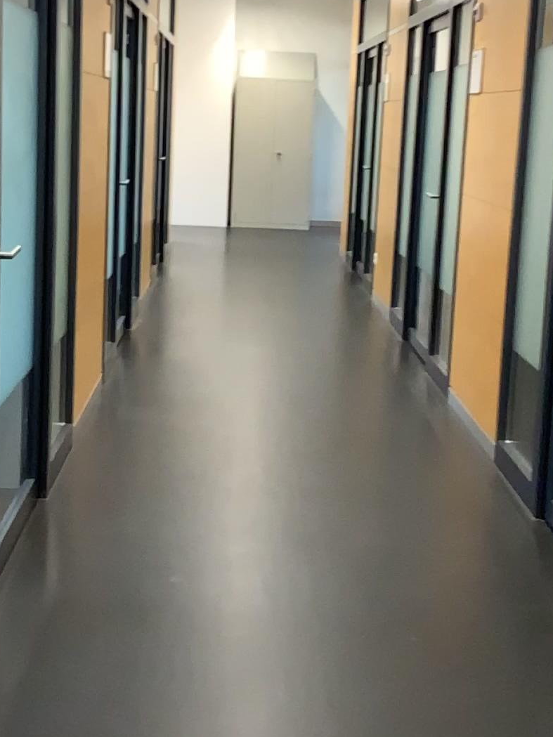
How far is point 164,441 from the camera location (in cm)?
479

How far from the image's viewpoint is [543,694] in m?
2.93

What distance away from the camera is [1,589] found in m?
3.35

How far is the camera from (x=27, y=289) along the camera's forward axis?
3.84 meters

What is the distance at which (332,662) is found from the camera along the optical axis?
3.03m

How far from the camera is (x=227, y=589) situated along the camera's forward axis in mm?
3431

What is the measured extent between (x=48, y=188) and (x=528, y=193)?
188 cm

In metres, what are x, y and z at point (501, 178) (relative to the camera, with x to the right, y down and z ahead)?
(0.95, -0.81, 4.71)

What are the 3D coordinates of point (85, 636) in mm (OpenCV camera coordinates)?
(-518, 719, 3095)

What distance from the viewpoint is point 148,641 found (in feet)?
10.1

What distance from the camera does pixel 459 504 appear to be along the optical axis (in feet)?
14.0

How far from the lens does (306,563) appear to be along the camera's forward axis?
3662 millimetres

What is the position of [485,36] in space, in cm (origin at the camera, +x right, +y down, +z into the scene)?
(93, -148, 488)
